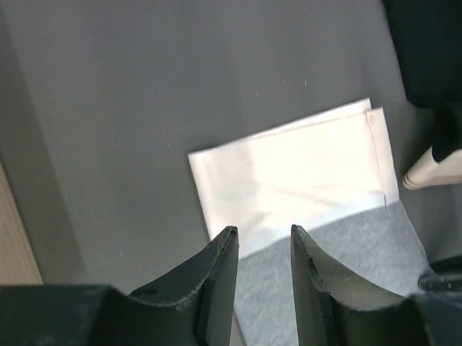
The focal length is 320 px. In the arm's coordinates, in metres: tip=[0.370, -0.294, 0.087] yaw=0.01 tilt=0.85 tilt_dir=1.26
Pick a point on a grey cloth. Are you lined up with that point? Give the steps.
Grey cloth: pixel (378, 244)
Where the gripper would land if it went straight down: (230, 214)
Error right in the picture ≈ 0.123 m
Error up in the picture ≈ -0.031 m
Picture right, in the arm's axes = (cos(yaw), sin(yaw)) = (cos(0.01), sin(0.01)) = (1.000, 0.010)
Picture up, in the arm's axes = (-sin(yaw), cos(yaw)) = (-0.010, 1.000)
Move = error right * picture right + error up * picture up = 0.123 * (1.000, 0.010) + (-0.031) * (-0.010, 1.000) = (0.123, -0.030) m
Goal = tip + move = (0.370, -0.294) + (0.123, -0.030) = (0.493, -0.324) m
Length of the move = sqrt(0.123^2 + (-0.030)^2) = 0.127 m
Lined up (within 0.02 m)? 0.127 >= 0.02, so no
